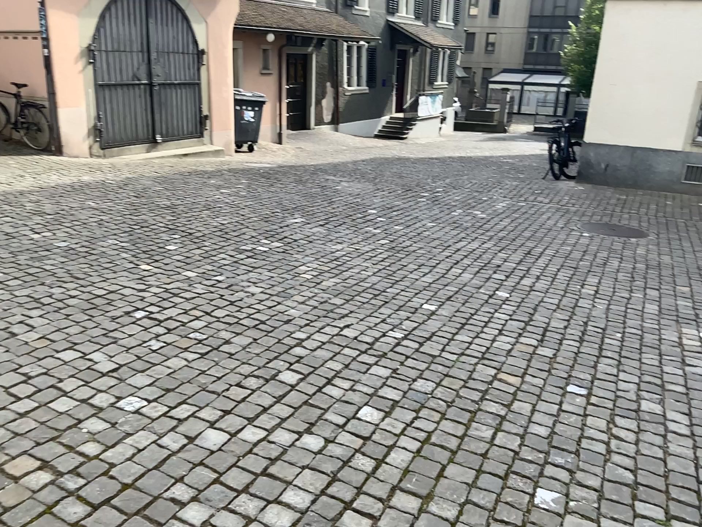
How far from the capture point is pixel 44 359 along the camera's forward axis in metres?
2.80

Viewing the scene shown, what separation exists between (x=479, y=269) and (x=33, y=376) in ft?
11.2

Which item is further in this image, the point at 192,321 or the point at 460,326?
the point at 460,326

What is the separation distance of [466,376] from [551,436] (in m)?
0.57

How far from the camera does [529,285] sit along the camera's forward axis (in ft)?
15.0

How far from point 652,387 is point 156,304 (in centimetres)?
283

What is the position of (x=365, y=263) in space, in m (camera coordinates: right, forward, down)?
(0.16, 4.79, 0.00)

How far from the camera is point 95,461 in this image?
2.12 m

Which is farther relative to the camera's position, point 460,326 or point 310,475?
point 460,326

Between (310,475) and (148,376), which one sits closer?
(310,475)

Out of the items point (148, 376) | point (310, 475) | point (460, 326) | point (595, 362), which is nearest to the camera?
point (310, 475)

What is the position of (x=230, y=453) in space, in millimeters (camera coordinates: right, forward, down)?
(-437, 2227, 720)

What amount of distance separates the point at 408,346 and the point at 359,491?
4.26 ft

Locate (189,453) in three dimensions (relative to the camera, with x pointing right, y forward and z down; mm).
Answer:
(-588, 2205, 713)

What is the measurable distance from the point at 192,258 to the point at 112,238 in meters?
0.88

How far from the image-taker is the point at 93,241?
483cm

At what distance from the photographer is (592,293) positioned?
4488 millimetres

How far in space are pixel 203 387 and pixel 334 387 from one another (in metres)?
0.61

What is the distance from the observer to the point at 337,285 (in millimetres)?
4203

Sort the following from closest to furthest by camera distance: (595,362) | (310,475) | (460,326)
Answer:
(310,475), (595,362), (460,326)

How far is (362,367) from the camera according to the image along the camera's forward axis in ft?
9.78

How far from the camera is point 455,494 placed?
2.11 meters

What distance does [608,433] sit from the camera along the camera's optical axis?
2.57m
